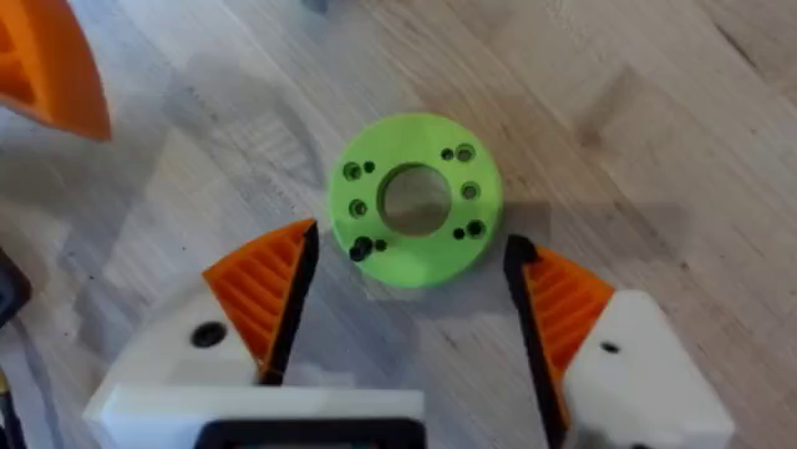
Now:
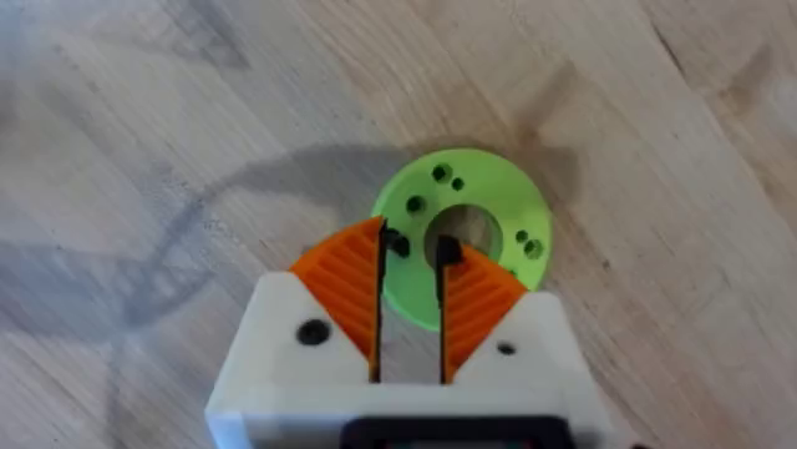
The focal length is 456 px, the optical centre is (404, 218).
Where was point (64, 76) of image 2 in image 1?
[194, 111]
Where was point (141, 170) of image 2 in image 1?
[247, 183]
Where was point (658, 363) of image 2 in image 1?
[756, 376]
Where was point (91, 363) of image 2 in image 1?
hidden
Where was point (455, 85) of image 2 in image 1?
[514, 96]
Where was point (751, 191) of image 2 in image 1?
out of view
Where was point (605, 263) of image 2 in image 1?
[683, 264]
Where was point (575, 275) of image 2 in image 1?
[650, 276]
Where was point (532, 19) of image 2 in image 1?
[587, 30]
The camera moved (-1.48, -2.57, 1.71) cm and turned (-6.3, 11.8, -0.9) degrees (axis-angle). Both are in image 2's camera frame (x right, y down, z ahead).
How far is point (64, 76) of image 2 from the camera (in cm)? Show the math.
In image 1: (194, 111)
Lens distortion: small
With the camera's turn undone = (194, 111) rotated by (6.3, -11.8, 0.9) degrees = (58, 33)
Shift in y = 33 − 76 = -43 px
Pixels from centre = 33 − 218 = -185 px
Depth = (focal length × move down − pixels from centre × move ahead) ÷ shift = (456 × (-2.57) − (-185) × 1.71) ÷ (-43) = (-1171.92 − (-316.35)) ÷ (-43) = -855.57 ÷ (-43) = 19.9 cm
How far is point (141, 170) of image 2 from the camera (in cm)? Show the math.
In image 1: (247, 183)
Lens distortion: small
With the camera's turn undone = (247, 183) rotated by (6.3, -11.8, 0.9) degrees = (130, 122)
Shift in y = 122 − 170 = -48 px
Pixels from centre = 122 − 218 = -96 px
Depth = (focal length × move down − pixels from centre × move ahead) ÷ shift = (456 × (-2.57) − (-96) × 1.71) ÷ (-48) = (-1171.92 − (-164.16)) ÷ (-48) = -1007.76 ÷ (-48) = 21.0 cm
